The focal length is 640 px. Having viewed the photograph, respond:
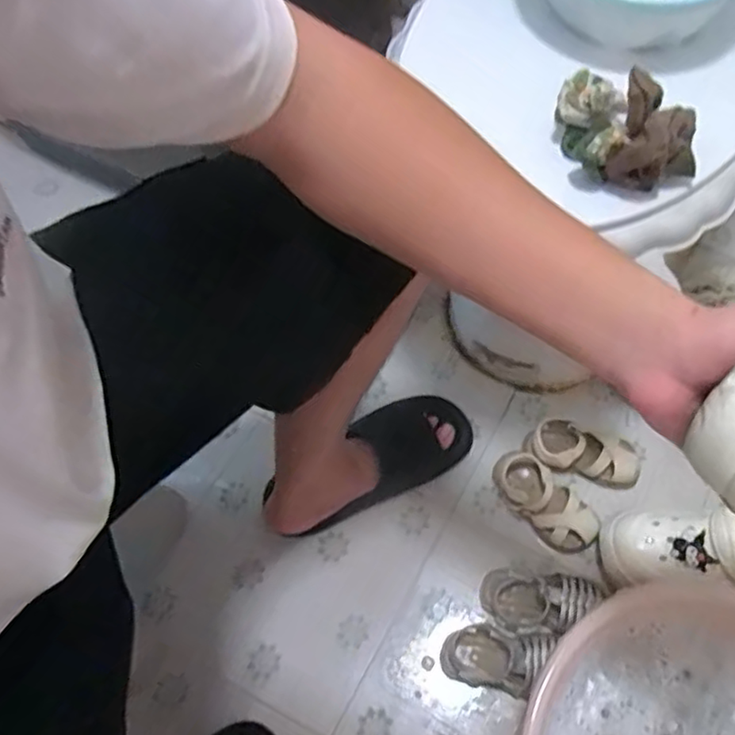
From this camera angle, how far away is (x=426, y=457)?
0.849 m

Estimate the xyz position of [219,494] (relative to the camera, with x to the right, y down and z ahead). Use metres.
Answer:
(-0.186, 0.168, 0.884)

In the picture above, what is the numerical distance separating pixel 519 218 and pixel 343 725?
62.4cm

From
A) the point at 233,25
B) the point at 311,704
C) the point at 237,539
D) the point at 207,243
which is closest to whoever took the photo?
the point at 233,25

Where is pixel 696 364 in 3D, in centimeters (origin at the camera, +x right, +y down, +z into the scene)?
(17.4, -0.2, 31.0)

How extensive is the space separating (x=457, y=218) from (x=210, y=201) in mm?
214

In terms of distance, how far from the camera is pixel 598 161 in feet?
1.653

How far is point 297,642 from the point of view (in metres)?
0.772

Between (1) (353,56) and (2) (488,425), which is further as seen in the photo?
(2) (488,425)

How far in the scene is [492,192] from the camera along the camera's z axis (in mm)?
349

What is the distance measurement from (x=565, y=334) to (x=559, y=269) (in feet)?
0.120

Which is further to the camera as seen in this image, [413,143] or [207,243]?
[207,243]

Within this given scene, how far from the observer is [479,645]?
28.63 inches

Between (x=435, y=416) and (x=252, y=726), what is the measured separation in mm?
421

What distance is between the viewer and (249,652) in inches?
30.45

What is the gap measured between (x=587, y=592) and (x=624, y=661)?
0.103 metres

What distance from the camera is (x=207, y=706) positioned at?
0.744 metres

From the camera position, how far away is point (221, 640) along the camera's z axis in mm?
788

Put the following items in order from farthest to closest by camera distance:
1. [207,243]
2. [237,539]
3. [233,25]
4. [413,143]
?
[237,539], [207,243], [413,143], [233,25]

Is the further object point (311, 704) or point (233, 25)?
point (311, 704)

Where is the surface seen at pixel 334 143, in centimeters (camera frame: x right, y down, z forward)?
(-1.4, -12.2, 36.1)

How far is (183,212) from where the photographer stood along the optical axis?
1.620 ft

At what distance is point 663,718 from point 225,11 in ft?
2.312
